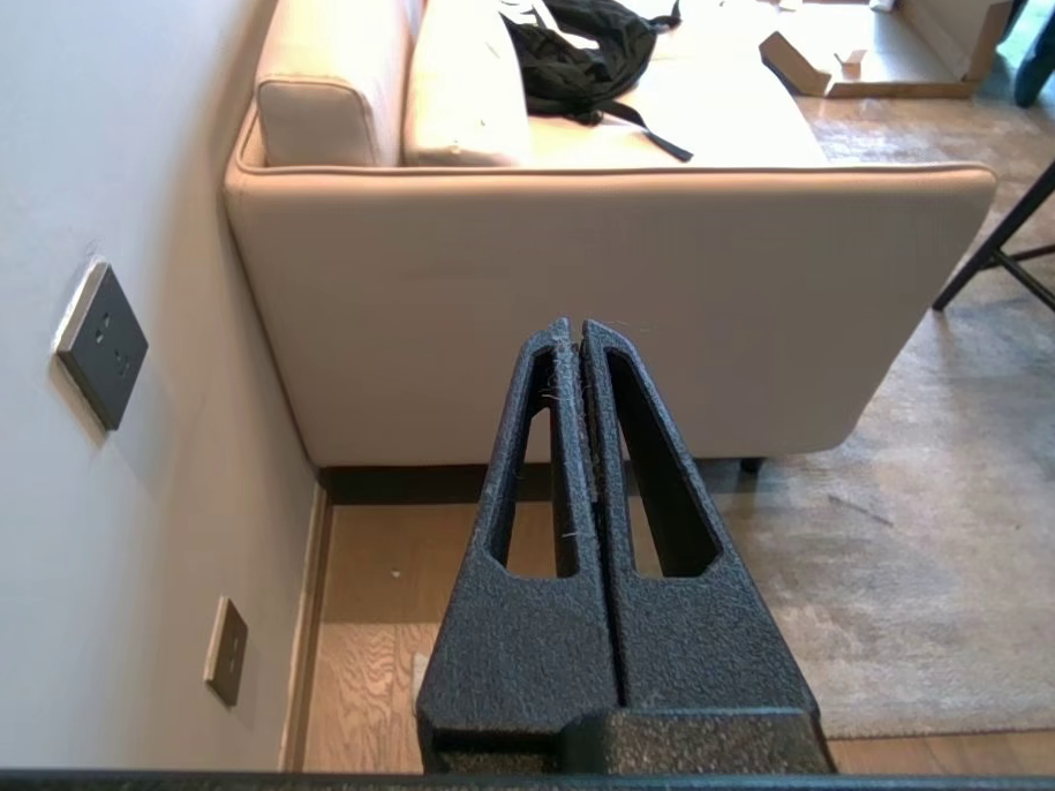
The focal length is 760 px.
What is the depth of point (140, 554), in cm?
56.8
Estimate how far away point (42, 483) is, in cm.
43.9
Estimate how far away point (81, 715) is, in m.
0.48
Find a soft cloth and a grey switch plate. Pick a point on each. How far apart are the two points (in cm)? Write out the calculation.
Soft cloth: at (467, 129), depth ≈ 86.7 cm
Grey switch plate: at (231, 631), depth ≈ 76.8 cm
Difference in the image plane ≈ 59.5 cm
Depth difference = 86.7 − 76.8 = 9.9 cm
Distance = √(difference in the image plane² + depth difference²) = √(59.5² + 9.9²) = 60.3 cm
